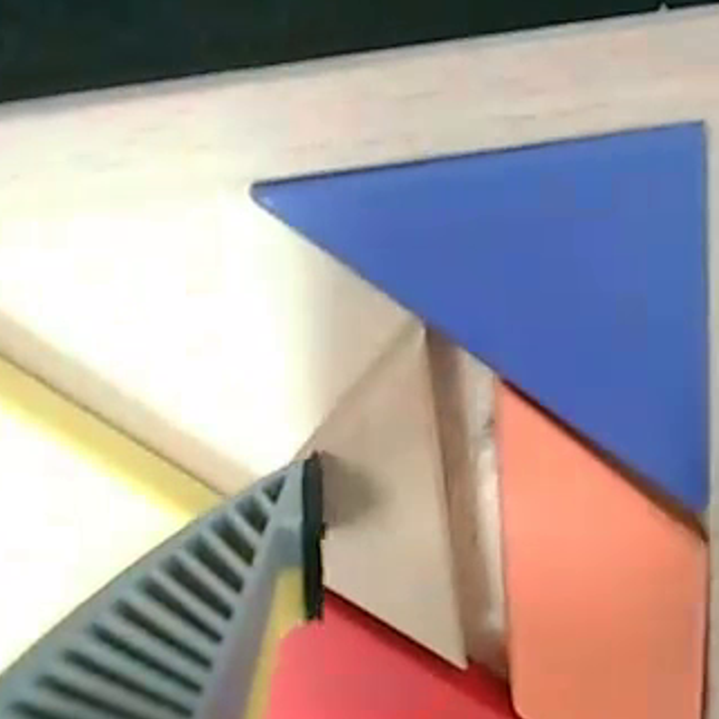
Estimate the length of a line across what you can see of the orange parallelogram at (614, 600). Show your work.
Real size ≈ 2.5 cm
Edges: (504, 606), (706, 596)
Apparent size = √((706 - 504)² + (606 - 596)²) = 202 px
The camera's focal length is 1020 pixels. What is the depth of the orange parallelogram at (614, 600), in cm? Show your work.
Depth = focal length · real size / apparent size = 1020 · 2.5 / 202 = 12.6 cm
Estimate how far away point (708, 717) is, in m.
0.138
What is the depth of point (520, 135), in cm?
10.7
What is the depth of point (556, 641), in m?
0.132
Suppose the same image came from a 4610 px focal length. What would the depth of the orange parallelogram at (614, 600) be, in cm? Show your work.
Depth = focal length · real size / apparent size = 4610 · 2.5 / 202 = 57.1 cm
